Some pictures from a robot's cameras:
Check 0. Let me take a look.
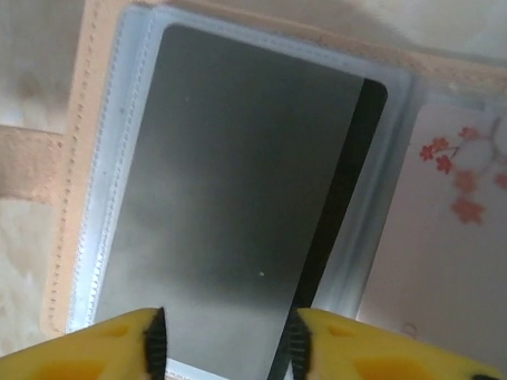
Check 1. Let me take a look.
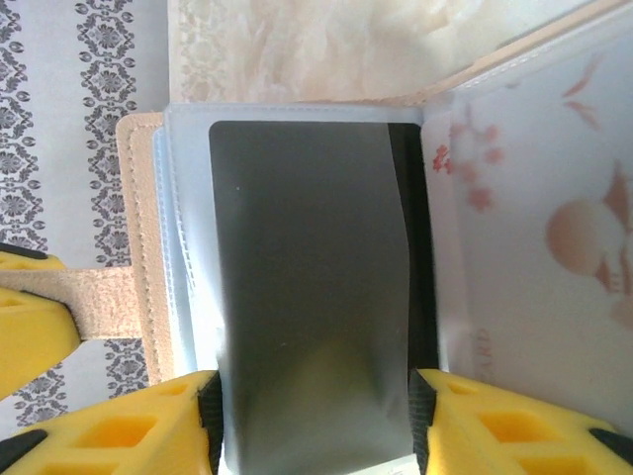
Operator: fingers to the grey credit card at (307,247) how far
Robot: 3.5 centimeters
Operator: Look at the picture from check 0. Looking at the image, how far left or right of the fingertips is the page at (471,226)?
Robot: Right: 5.1 centimeters
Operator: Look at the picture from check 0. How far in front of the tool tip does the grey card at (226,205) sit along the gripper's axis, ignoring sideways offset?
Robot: 2.4 centimeters
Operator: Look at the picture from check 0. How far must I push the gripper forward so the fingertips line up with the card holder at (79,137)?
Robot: 3.9 centimeters
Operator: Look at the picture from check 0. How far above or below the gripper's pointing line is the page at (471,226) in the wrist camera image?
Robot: Up: 2.1 centimeters
